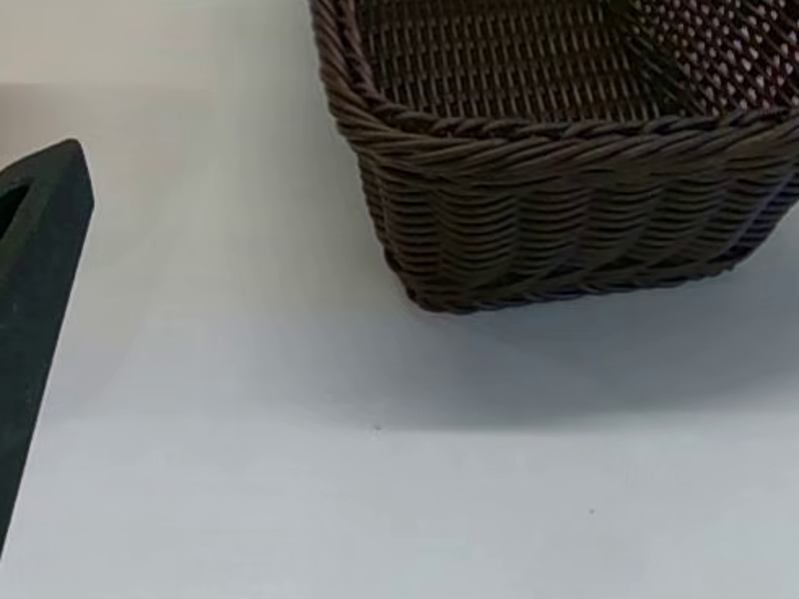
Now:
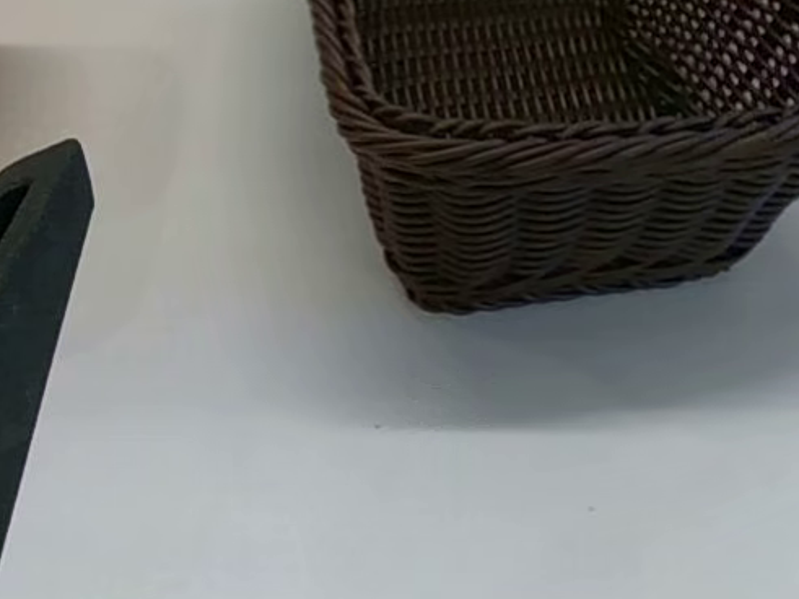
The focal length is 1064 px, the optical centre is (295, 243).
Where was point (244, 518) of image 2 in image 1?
[242, 522]
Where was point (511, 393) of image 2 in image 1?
[512, 394]
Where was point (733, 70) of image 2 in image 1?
[737, 68]
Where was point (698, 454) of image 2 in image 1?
[701, 457]
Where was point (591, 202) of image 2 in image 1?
[593, 202]
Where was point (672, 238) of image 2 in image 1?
[675, 238]
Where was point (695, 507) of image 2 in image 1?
[698, 510]
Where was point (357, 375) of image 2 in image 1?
[356, 376]
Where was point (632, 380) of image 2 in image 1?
[634, 381]
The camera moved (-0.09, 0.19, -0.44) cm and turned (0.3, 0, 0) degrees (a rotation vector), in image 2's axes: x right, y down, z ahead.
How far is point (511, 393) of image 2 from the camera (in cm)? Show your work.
Same point in image 1: (512, 394)
Lens distortion: small
Without the rotation = (512, 394) rotated by (-0.3, 0, 0) degrees = (512, 400)
Shift in y = 400 - 393 = 7 px, too small to triangulate
Estimated depth: about 38.8 cm
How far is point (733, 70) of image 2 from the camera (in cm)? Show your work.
Same point in image 1: (737, 68)
Lens distortion: too large to triangulate
Estimated depth: about 44.8 cm
